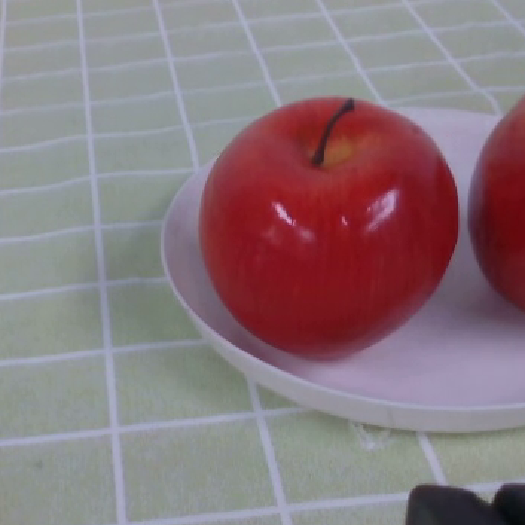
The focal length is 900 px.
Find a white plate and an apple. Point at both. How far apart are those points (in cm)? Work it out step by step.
White plate: at (435, 387), depth ≈ 29.6 cm
Apple: at (329, 223), depth ≈ 26.2 cm
Gap in the image plane ≈ 6.4 cm
Depth gap = 29.6 - 26.2 = 3.4 cm
Distance = sqrt(gap in the image plane^2 + depth gap^2) = sqrt(6.4^2 + 3.4^2) = 7.2 cm
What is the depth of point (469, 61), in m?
0.46
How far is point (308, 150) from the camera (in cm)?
27.7
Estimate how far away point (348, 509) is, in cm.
26.5
